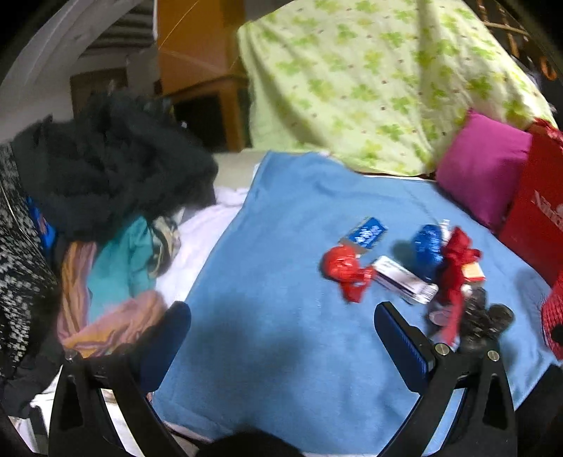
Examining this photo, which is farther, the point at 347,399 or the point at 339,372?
the point at 339,372

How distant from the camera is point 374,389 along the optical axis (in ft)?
0.64

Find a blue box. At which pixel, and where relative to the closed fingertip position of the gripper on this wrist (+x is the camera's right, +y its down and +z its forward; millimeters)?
[366, 234], offset (166, -46, 259)

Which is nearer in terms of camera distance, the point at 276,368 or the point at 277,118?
the point at 276,368

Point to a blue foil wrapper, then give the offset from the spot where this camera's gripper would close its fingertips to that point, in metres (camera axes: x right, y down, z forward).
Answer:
[428,246], offset (0.240, -0.024, 0.158)

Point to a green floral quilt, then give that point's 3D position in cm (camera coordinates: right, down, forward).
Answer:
(369, 81), at (42.1, -74.3, 73.3)

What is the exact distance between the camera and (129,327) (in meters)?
0.26

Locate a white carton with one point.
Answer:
(405, 280)

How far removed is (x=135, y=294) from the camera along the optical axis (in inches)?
12.57

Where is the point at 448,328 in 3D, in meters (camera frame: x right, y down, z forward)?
(0.227, 0.119, 0.204)

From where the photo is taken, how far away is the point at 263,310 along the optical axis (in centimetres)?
31.7

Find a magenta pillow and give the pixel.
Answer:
(482, 165)

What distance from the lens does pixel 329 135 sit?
810 millimetres

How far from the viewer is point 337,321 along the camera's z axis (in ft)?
0.94

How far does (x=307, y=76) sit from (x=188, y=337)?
106.2 cm

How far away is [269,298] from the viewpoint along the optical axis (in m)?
0.33

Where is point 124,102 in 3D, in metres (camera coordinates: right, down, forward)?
(-0.425, -0.376, 0.375)

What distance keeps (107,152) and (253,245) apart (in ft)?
1.62

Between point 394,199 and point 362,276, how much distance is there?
353mm

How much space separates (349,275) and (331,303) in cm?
5.2

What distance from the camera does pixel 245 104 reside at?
2.934 feet

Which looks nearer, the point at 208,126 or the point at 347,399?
the point at 347,399

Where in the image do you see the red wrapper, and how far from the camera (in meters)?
[343, 269], 0.326 meters
